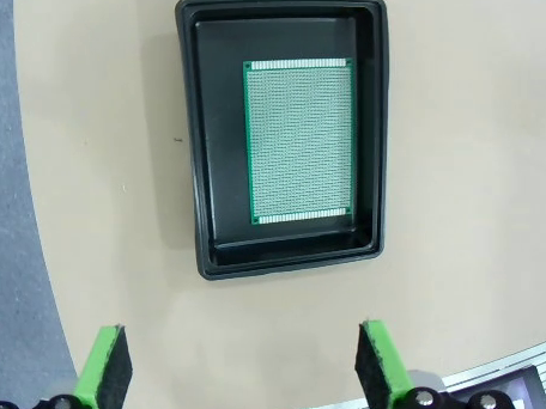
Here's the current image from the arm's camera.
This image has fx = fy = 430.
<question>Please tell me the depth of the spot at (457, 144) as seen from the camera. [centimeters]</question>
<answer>33.9 centimeters.</answer>
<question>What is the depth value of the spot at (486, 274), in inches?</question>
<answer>15.5 inches.</answer>
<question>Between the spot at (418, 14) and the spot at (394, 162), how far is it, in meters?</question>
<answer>0.118 meters.</answer>
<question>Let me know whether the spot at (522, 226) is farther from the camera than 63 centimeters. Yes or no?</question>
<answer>No.</answer>
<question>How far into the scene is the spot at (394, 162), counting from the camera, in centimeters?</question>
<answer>33.2 centimeters.</answer>
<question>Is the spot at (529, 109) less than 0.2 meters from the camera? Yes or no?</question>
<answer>No.</answer>
